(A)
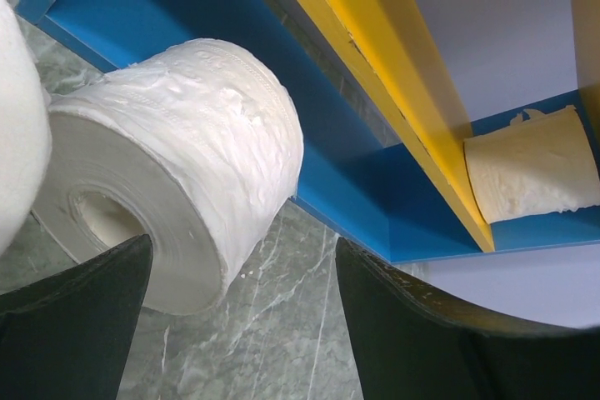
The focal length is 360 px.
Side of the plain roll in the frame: right.
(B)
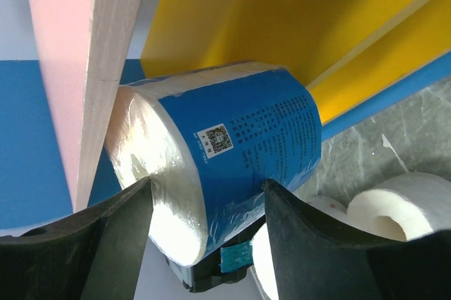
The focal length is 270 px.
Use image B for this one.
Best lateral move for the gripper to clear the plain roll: left.
